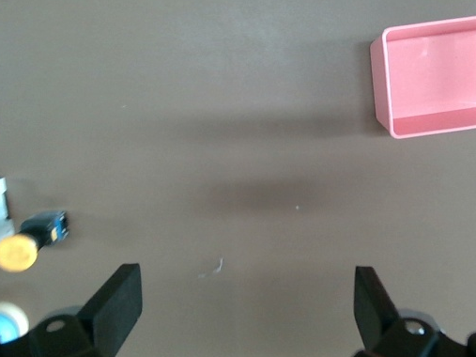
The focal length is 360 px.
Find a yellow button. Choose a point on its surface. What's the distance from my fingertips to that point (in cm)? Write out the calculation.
Where the fingertips would meet: at (251, 275), depth ≈ 16.4 cm
Yellow button: at (15, 254), depth ≈ 36.7 cm
Ahead = object depth − fingertip depth = 36.7 − 16.4 = 20.3 cm
Right of the fingertips ≈ -25.4 cm
Down from the fingertips ≈ 5.3 cm
Distance = √(ahead² + right² + down²) = √(20.3² + (-25.4)² + 5.3²) = 32.9 cm
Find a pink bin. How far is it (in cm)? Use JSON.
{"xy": [449, 75], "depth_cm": 42.2}
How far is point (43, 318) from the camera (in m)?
0.467
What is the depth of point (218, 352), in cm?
48.2
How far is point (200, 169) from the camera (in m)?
0.436
